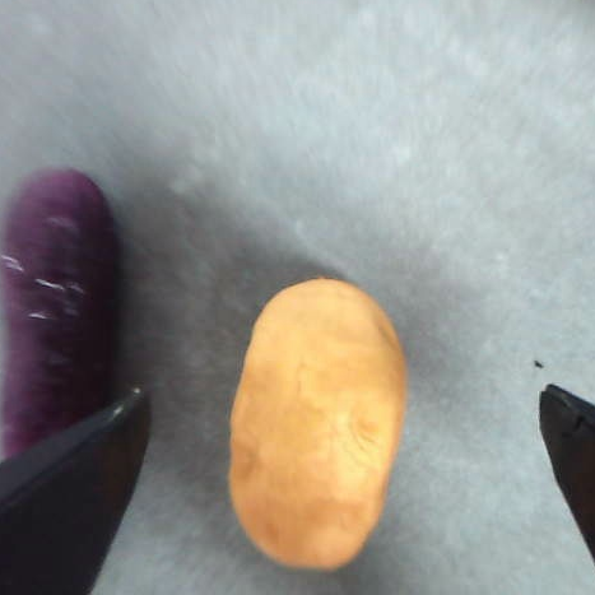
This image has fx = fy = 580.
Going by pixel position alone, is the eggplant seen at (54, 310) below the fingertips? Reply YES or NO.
NO
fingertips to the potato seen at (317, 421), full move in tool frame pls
left 0.9 cm; down 3.0 cm; forward 4.0 cm
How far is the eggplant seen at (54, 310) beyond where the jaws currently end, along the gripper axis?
9.0 cm
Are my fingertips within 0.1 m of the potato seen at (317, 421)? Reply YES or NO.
YES
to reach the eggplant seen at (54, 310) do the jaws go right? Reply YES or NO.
NO
